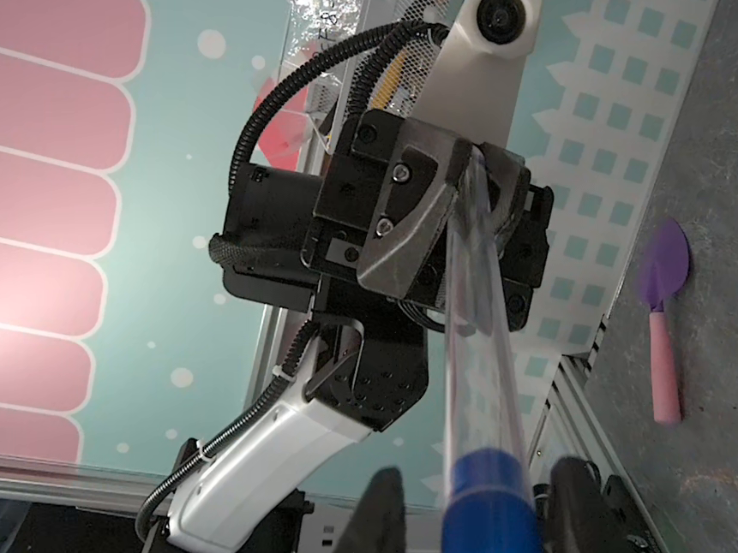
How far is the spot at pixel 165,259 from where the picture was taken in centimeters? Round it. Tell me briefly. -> About 79 cm.
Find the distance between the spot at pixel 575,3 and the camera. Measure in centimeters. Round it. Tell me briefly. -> Depth: 65 cm.
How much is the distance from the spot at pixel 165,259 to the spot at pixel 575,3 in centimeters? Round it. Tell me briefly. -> ~60 cm
